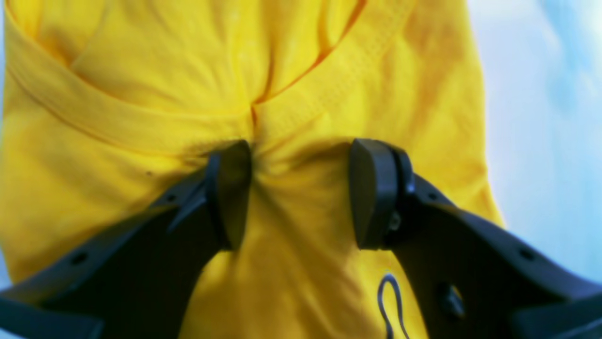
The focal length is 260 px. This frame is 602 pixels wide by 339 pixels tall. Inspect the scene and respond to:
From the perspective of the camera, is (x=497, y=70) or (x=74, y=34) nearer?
(x=74, y=34)

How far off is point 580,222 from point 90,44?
0.254 meters

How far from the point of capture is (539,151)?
13.8 cm

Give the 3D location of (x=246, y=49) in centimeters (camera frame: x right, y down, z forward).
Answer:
(-2.4, -4.9, 10.1)

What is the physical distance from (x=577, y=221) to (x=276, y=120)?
0.588ft

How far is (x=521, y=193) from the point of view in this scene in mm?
140

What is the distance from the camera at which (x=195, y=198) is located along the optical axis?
0.081 metres

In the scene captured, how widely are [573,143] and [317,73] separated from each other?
15.0 cm

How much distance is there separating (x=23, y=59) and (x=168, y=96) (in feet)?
0.168

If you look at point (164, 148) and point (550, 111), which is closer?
point (164, 148)

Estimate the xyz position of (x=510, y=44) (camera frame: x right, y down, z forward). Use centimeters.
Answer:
(10.6, -6.6, 13.1)

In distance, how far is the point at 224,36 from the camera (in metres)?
0.097

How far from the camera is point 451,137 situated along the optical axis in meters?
0.110

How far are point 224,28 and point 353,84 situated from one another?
0.180 feet

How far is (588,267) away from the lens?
0.479 ft

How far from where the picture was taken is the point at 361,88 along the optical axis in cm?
10.7

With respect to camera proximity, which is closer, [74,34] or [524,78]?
[74,34]

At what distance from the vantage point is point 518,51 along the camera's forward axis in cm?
13.1

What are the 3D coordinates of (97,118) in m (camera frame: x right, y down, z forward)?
(-0.079, -0.020, 0.095)

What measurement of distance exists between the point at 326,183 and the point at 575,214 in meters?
0.151

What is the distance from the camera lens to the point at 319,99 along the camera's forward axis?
0.338 feet
